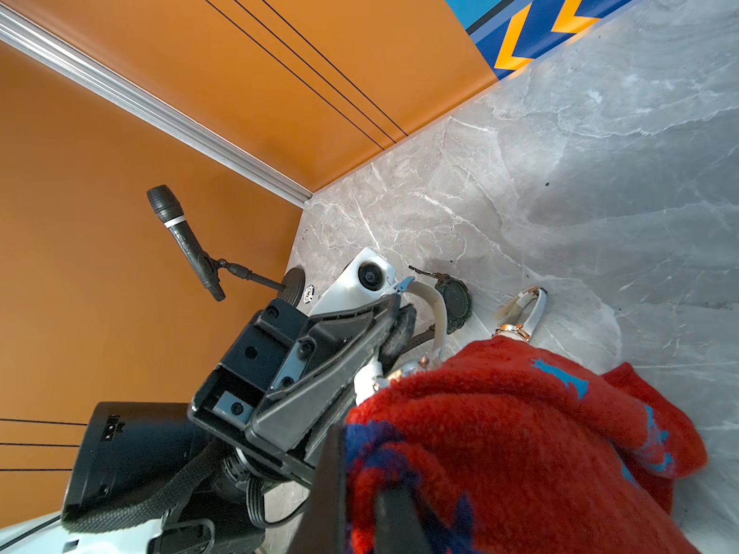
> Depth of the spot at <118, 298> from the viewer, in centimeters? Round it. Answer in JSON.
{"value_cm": 66}
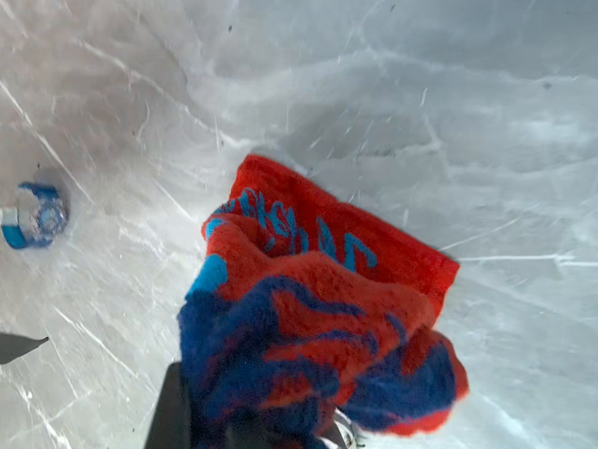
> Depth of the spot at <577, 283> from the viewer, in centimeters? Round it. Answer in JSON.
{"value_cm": 28}
